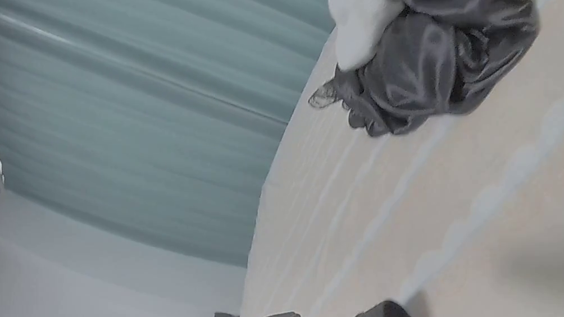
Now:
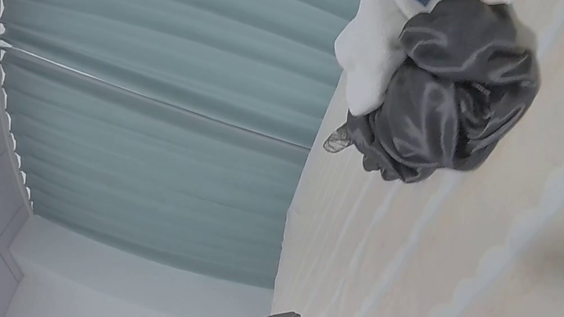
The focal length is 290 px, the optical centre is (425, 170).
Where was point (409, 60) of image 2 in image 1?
[406, 9]
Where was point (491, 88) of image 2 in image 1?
[489, 34]
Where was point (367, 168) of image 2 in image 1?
[353, 124]
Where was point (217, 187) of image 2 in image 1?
[193, 160]
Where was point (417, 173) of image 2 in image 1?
[408, 122]
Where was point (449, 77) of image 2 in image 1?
[449, 20]
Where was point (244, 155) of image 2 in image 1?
[221, 127]
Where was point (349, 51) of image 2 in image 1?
[343, 2]
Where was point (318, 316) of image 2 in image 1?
[294, 284]
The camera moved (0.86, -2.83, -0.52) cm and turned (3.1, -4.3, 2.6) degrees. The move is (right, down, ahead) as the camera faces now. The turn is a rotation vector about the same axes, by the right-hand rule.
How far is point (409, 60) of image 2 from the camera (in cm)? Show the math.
In image 1: (406, 9)
Lens distortion: too large to triangulate
Estimated depth ≈ 25.1 cm
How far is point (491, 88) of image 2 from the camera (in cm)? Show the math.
In image 1: (489, 34)
Lens distortion: too large to triangulate
Estimated depth ≈ 18.0 cm
